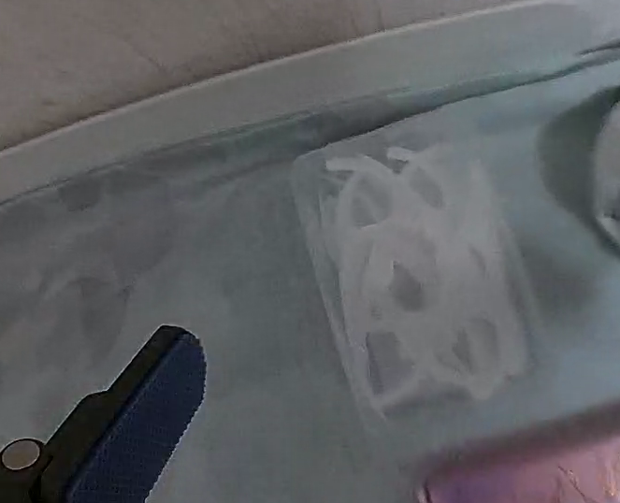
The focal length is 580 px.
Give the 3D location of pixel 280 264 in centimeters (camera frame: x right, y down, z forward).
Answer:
(-0.8, 0.3, 14.3)

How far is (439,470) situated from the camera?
130mm

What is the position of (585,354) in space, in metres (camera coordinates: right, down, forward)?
(0.070, 0.028, 0.134)

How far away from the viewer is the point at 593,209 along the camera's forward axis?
0.461ft

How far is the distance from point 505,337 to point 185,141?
0.100 m

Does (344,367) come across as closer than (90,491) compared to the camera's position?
No

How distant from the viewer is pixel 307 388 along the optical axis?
5.35 inches

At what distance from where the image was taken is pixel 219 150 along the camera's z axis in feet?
0.504

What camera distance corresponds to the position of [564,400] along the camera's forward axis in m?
0.132

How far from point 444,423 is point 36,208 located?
5.02 inches

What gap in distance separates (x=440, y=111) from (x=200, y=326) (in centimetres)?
8.4

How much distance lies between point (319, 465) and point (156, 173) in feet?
0.285

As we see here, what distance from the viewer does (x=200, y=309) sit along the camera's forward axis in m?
0.142

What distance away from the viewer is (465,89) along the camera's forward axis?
5.92 inches

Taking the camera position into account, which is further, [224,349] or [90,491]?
[224,349]

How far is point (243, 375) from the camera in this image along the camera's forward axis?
0.451 ft

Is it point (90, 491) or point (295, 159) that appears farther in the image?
point (295, 159)

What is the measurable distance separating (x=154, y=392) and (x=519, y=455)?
88 millimetres

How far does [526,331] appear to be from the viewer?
0.448 feet

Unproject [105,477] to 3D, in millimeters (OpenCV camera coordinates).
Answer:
(-34, 35, 81)
